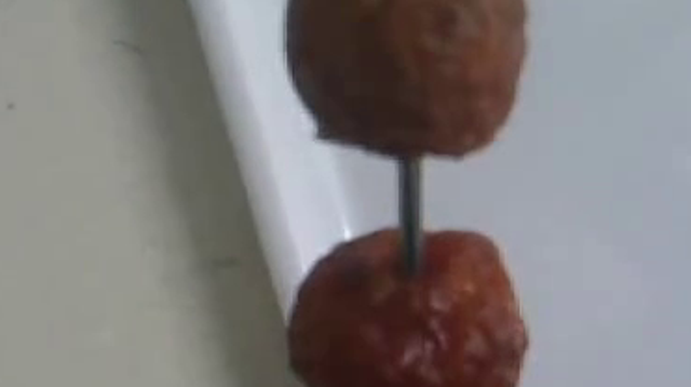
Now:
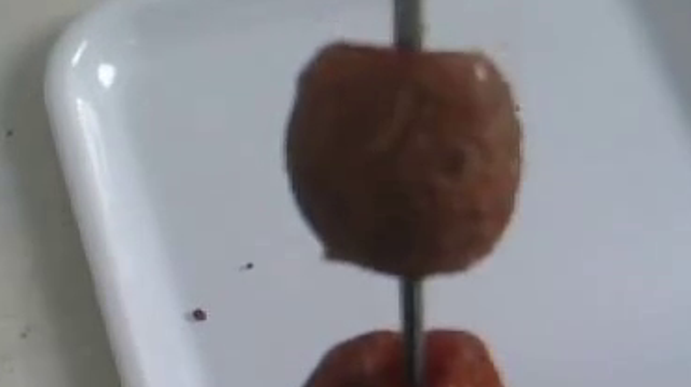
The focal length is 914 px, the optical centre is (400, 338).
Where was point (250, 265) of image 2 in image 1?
out of view
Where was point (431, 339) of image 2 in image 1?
moved
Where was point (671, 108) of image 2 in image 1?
out of view
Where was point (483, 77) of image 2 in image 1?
moved
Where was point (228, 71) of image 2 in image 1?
out of view
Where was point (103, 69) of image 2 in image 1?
out of view
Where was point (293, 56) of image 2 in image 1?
out of view
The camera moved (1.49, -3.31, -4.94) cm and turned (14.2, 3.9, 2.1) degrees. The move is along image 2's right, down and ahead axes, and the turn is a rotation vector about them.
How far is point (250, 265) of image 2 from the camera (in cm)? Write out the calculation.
In image 1: out of view, so can't triangulate
Estimated depth ≈ 24.6 cm
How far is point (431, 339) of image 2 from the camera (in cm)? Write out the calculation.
In image 1: it moved, so can't triangulate
Estimated depth ≈ 9.5 cm
